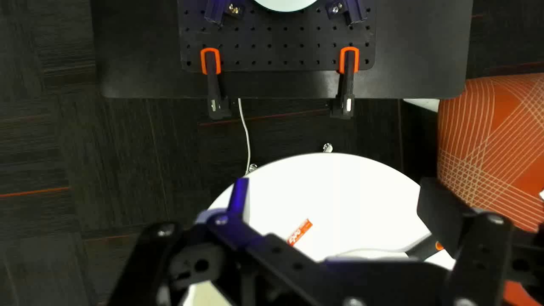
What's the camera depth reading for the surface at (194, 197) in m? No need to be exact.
about 1.4 m

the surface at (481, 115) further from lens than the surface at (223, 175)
no

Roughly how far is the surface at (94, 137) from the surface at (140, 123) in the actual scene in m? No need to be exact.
about 0.2 m

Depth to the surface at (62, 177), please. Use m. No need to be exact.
about 1.3 m

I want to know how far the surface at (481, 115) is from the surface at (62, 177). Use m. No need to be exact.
about 1.6 m

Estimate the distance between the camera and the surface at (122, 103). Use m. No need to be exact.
about 1.3 m

